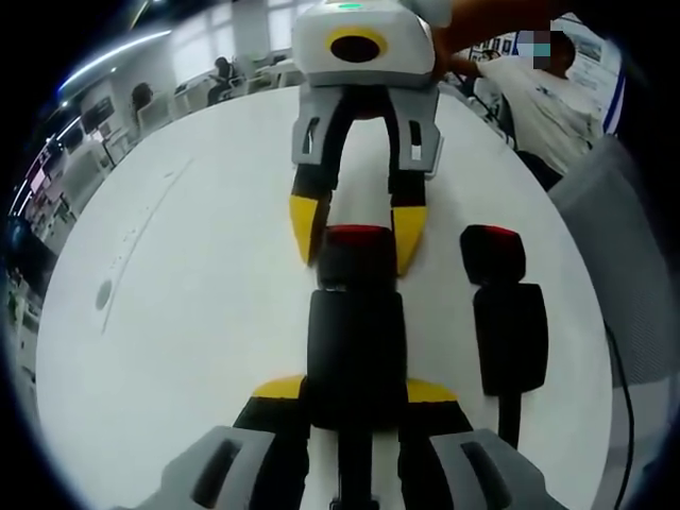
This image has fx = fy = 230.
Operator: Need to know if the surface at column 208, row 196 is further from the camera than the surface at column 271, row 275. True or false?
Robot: True
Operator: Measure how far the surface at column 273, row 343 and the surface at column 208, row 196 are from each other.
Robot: Around 0.202 m
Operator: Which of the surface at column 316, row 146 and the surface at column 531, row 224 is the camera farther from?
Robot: The surface at column 531, row 224
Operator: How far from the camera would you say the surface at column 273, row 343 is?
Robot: Around 0.137 m
